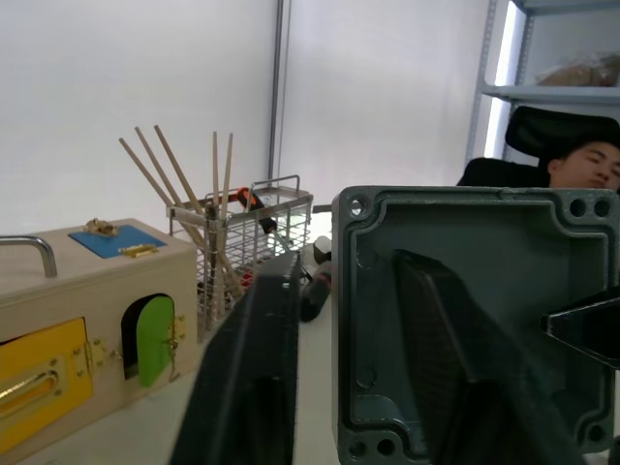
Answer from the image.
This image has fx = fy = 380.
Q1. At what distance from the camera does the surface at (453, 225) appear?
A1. 10.8 cm

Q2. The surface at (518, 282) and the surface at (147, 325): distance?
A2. 28.0 cm

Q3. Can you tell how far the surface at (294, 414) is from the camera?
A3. 6.6 cm

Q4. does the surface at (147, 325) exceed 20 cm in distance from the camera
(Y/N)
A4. Y

